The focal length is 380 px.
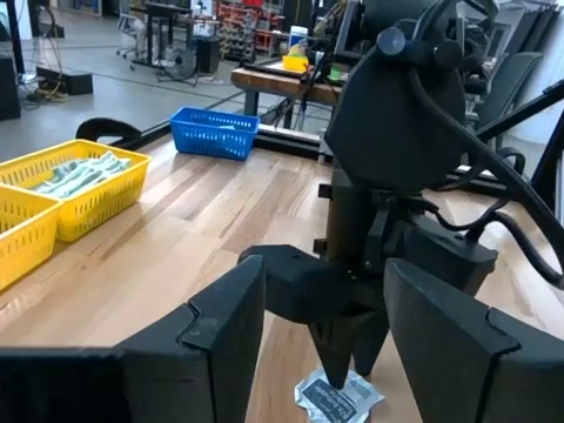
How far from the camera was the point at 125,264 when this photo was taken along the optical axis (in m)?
0.384

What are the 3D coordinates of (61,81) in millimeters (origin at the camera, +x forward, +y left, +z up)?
(3909, 2226, 1314)

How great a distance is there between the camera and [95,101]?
12.517 ft

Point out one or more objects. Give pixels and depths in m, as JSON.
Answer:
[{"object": "packet", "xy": [333, 397], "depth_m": 0.272}]

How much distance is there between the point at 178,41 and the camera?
4.649 metres

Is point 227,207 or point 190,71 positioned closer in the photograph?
point 227,207

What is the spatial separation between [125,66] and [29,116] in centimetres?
186.0

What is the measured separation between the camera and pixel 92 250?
1.302 feet

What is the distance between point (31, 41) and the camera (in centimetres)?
452.7

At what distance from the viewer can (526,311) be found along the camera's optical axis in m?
0.399

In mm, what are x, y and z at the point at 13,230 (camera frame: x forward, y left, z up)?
(315, 219, -16)

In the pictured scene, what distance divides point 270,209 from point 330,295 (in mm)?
335

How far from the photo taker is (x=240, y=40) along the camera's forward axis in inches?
166.67

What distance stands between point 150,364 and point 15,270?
1.206 feet

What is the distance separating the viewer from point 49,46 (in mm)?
4665

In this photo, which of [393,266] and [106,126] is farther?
[106,126]

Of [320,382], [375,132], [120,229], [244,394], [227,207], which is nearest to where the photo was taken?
[244,394]

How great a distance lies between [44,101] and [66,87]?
0.957 feet
